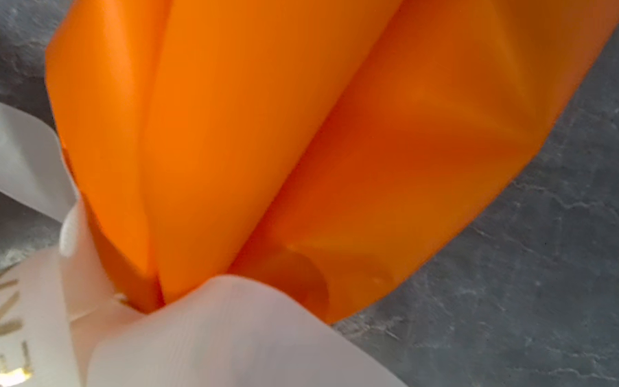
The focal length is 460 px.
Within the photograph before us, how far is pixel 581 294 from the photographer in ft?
0.61

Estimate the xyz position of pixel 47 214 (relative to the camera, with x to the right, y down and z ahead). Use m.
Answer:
(-0.090, 0.007, 0.147)

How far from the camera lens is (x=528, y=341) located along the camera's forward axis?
184 millimetres

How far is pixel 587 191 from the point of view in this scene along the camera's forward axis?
0.593 feet

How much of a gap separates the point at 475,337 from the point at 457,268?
2.5 cm

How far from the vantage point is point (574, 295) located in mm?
185

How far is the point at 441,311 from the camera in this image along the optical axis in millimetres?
178

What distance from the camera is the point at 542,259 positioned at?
0.18 meters

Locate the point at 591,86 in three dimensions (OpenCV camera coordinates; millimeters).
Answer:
(96, -36, 176)

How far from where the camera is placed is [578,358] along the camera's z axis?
0.19 meters

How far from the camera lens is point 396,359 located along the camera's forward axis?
0.18 meters

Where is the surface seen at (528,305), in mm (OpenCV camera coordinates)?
(76, 37, 183)

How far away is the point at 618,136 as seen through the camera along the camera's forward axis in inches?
7.08
